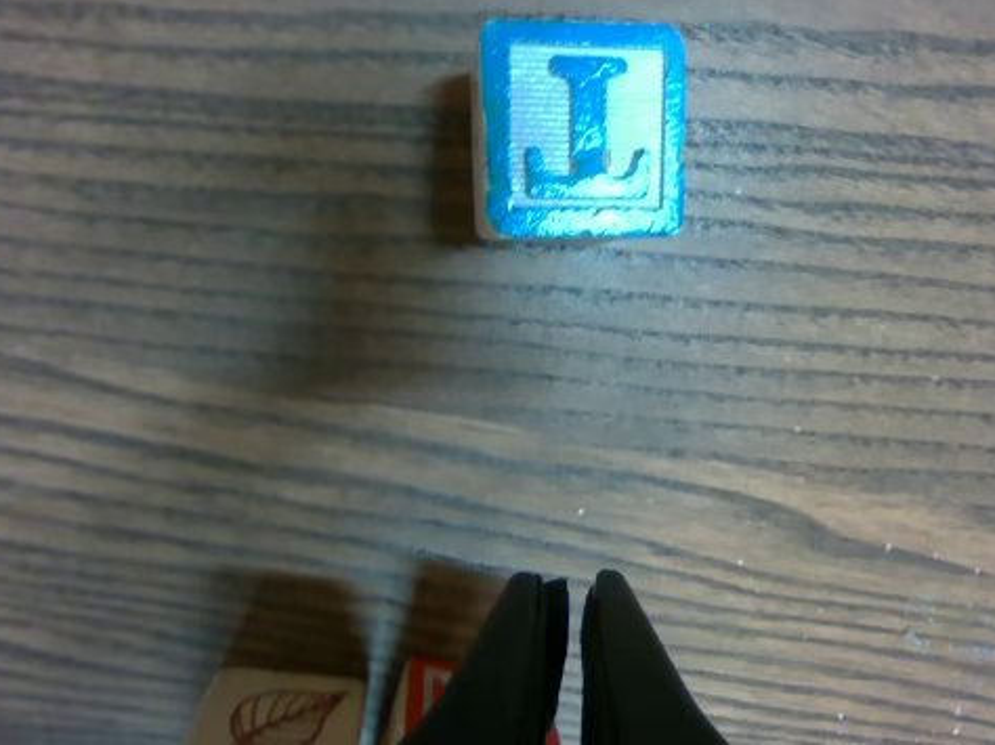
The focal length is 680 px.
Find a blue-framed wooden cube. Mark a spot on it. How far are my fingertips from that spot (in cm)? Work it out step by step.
Where the fingertips would meet: pixel (540, 610), depth ≈ 9.5 cm
Blue-framed wooden cube: pixel (580, 80), depth ≈ 9.6 cm
Forward = object depth − fingertip depth = 9.6 − 9.5 = 0.1 cm
Right of the fingertips ≈ 0.6 cm
Down from the fingertips ≈ -7.4 cm
Total distance = √(forward² + right² + down²) = √(0.1² + 0.6² + (-7.4)²) = 7.4 cm
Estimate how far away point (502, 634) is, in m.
0.07
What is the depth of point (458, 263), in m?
0.13
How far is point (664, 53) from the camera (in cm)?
9.6
